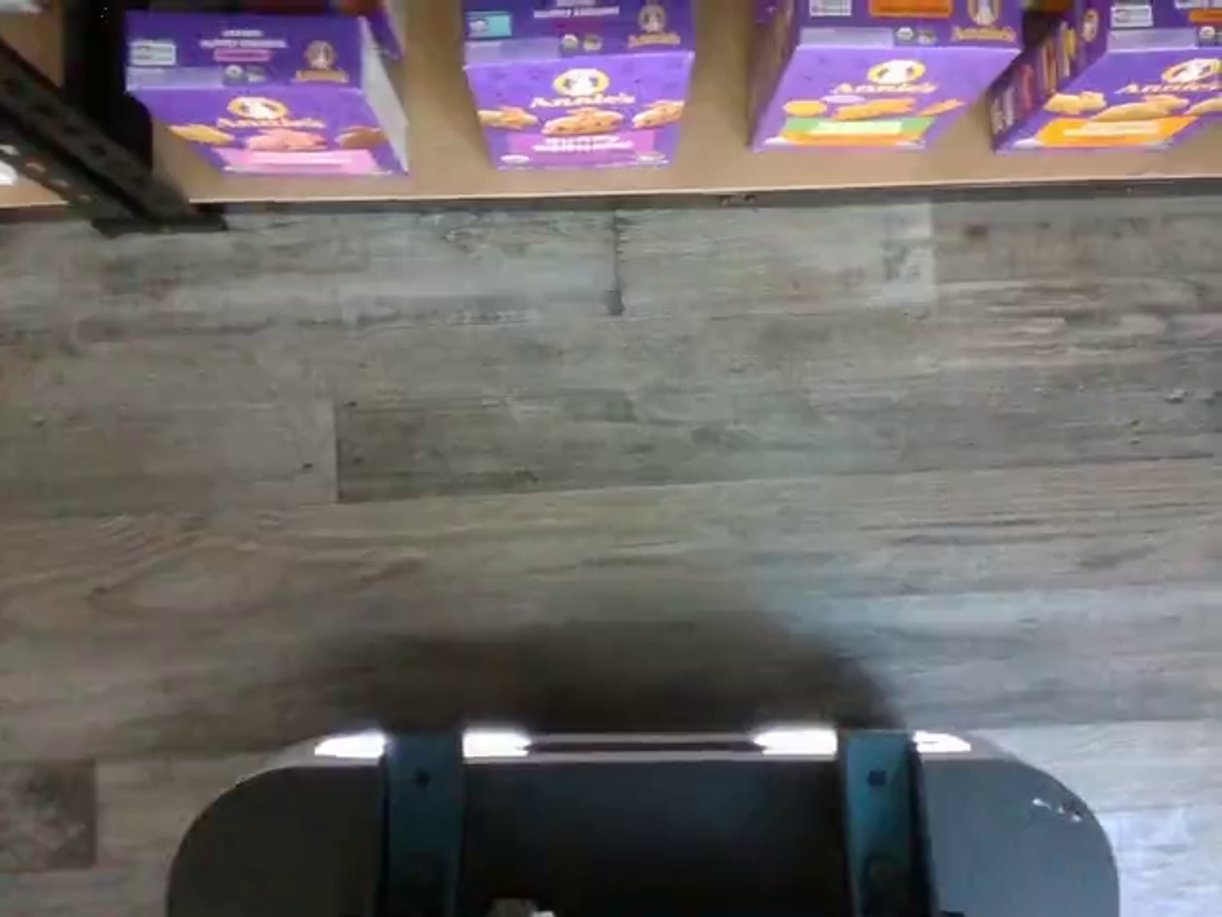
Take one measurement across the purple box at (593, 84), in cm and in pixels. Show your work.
Physical span ≈ 13.7 cm
Edges: (470, 84), (688, 84)
Span in the image = 688 - 470 = 218 px
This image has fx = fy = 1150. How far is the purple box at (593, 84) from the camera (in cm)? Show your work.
Distance from the camera = focal length × physical span / span in the image = 1150 × 13.7 / 218 = 72.3 cm
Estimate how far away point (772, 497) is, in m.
0.950
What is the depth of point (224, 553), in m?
0.937
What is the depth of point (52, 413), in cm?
93.8
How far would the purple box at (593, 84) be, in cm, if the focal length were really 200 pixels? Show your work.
Distance from the camera = focal length × physical span / span in the image = 200 × 13.7 / 218 = 12.6 cm
